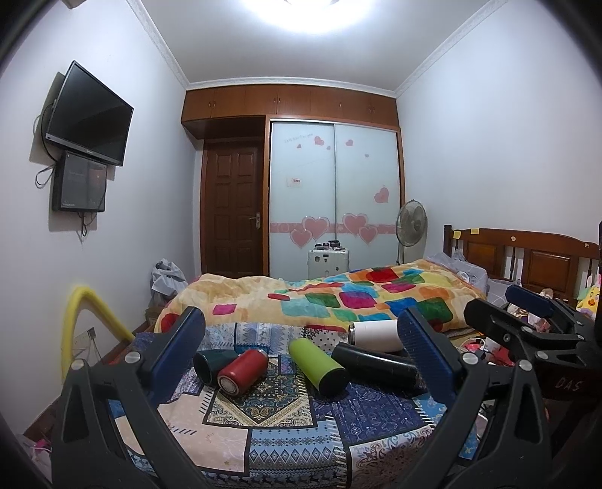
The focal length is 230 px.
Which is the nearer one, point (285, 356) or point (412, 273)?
point (285, 356)

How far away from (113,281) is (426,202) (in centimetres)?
270.0

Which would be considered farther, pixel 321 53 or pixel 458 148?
pixel 321 53

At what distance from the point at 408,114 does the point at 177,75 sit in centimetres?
259.6

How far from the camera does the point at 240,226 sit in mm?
2914

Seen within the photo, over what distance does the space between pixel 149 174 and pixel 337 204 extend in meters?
1.872

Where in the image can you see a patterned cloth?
[263, 444]

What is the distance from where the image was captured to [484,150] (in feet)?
3.779

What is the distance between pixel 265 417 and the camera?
0.982 feet

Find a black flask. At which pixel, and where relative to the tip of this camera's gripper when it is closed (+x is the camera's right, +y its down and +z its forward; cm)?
(378,367), offset (14.6, 20.2, 24.5)

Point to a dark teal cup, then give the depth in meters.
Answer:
[213, 364], 0.374 meters

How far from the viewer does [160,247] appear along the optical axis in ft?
6.177

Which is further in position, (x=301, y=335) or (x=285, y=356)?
(x=301, y=335)

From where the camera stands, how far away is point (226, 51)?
5.176 ft

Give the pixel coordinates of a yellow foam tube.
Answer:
(70,319)

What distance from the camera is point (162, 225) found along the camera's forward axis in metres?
1.948

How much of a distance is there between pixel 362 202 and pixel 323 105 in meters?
1.187

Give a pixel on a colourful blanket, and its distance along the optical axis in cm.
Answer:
(339, 297), 100.1 cm

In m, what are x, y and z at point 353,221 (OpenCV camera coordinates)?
(0.551, -0.219, 2.415)

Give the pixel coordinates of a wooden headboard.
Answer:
(527, 256)

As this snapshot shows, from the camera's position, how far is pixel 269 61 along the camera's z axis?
72.30 inches

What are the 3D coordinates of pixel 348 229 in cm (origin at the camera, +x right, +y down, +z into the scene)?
(49.3, -13.9, 241.5)

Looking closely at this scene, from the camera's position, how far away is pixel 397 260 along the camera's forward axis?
2.101 m
